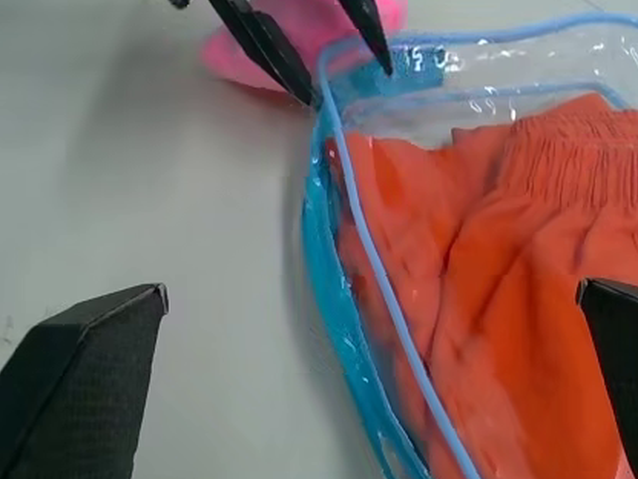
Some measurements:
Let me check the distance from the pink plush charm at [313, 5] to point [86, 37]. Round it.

roughly 0.15 m

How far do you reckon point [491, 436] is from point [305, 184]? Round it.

roughly 0.14 m

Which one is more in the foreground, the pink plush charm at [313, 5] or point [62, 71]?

the pink plush charm at [313, 5]

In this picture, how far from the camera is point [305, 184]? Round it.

roughly 0.27 m

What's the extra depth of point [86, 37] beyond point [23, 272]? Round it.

roughly 0.11 m

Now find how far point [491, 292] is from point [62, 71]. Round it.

roughly 0.25 m

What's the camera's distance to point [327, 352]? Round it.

roughly 0.21 m

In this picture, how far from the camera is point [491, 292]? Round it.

roughly 0.21 m

